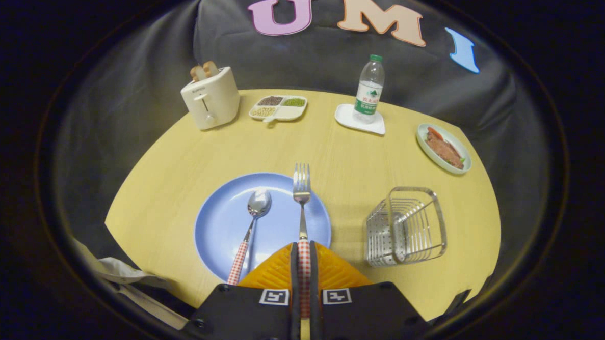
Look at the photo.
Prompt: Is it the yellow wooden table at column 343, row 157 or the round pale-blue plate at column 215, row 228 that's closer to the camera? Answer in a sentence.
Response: Between the round pale-blue plate at column 215, row 228 and the yellow wooden table at column 343, row 157, the nearer to the camera turns out to be the round pale-blue plate.

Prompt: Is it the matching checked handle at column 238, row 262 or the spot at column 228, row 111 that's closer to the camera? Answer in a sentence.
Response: Between the spot at column 228, row 111 and the matching checked handle at column 238, row 262, the nearer to the camera turns out to be the matching checked handle at column 238, row 262.

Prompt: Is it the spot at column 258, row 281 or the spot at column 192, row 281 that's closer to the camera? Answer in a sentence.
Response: Between the spot at column 192, row 281 and the spot at column 258, row 281, the nearer to the camera turns out to be the spot at column 258, row 281.

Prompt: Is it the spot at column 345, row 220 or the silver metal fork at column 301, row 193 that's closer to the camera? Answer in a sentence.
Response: Between the silver metal fork at column 301, row 193 and the spot at column 345, row 220, the nearer to the camera turns out to be the silver metal fork at column 301, row 193.

